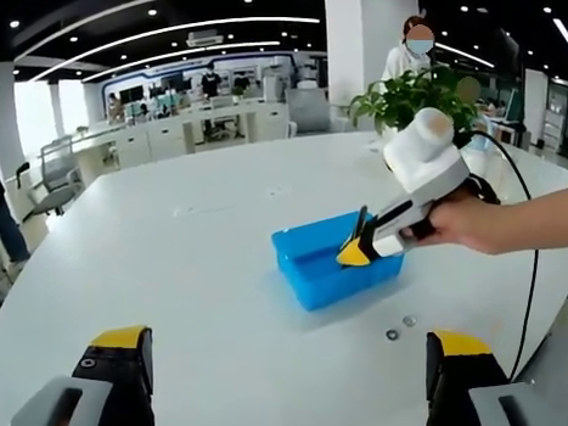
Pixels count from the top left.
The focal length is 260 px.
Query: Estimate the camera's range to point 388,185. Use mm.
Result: 638 millimeters
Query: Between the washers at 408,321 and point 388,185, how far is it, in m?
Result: 0.438 meters
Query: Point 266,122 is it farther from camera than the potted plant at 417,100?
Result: yes
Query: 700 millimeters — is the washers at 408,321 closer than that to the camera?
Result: yes
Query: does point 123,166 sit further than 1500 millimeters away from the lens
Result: yes
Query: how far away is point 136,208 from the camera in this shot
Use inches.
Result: 24.0 inches
